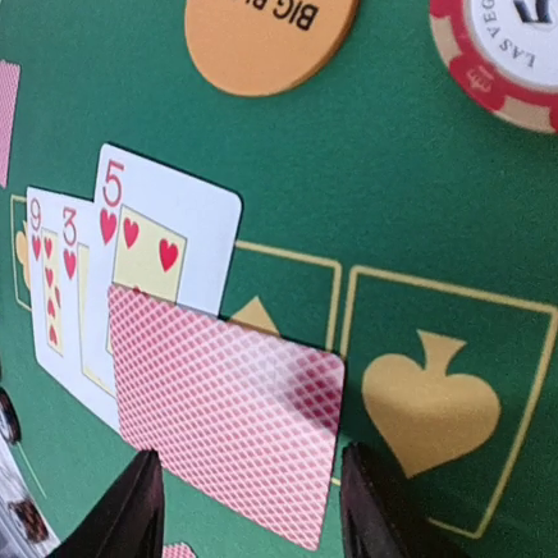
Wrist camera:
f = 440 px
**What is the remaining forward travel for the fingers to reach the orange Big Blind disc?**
4.2 cm

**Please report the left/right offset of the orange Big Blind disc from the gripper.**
0.5 cm to the right

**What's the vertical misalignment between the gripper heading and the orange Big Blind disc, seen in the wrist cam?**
9.7 cm up

